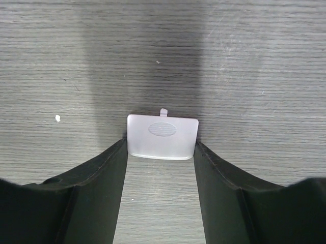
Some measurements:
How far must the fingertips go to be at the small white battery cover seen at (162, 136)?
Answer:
Approx. 1.2 cm.
